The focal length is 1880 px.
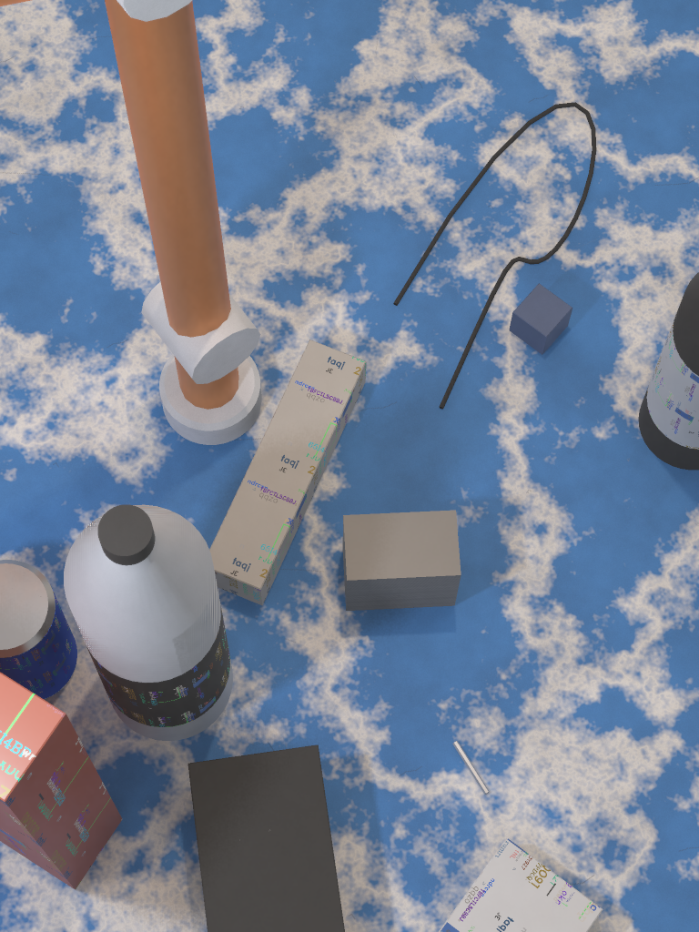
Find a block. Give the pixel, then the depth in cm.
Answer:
(400,560), 127.6 cm

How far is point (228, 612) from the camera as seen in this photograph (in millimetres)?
1334

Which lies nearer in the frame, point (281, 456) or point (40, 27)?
point (281, 456)

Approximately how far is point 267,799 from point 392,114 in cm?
56.9

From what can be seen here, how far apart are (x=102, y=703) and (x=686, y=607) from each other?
41.8cm

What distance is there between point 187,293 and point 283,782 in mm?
322

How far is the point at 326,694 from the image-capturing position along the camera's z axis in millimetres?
1313

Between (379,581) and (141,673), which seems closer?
(141,673)

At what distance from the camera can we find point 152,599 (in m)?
1.062

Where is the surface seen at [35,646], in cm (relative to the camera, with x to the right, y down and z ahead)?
(-20.1, 11.6, 120.4)

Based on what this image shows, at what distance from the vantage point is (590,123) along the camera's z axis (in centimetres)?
148.1

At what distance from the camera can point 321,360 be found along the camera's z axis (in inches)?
53.75

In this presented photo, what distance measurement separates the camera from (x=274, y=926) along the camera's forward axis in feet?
3.903

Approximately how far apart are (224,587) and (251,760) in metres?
0.151

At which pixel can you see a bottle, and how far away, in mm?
(151, 619), 1071 mm

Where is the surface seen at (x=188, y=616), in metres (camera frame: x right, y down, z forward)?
(-0.093, 0.087, 1.084)

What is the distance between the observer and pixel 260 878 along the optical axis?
47.26 inches

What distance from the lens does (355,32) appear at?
4.969ft

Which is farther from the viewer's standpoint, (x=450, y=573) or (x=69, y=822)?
(x=450, y=573)
